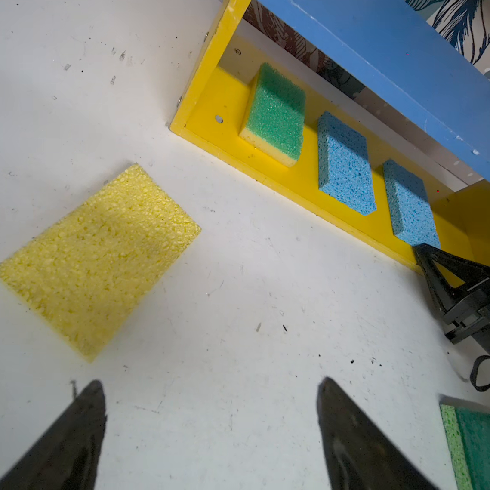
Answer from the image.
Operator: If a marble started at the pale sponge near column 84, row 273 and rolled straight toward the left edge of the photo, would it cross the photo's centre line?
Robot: no
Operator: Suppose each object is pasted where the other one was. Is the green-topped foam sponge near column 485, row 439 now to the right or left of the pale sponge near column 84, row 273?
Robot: left
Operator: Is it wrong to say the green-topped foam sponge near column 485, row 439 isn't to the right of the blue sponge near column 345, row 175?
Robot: yes
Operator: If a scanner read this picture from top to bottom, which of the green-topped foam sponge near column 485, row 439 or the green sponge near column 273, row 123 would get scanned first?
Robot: the green sponge
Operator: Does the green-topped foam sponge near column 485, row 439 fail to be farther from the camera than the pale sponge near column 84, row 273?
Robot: no
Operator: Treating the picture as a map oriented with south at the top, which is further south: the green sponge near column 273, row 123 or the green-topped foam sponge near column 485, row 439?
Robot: the green sponge
